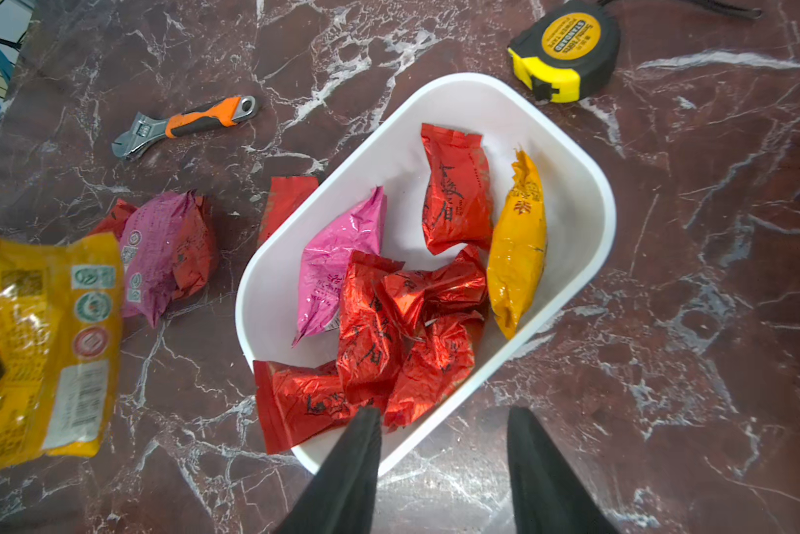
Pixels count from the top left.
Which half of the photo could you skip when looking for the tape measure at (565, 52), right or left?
Left

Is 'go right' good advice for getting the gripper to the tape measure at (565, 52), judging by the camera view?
Yes

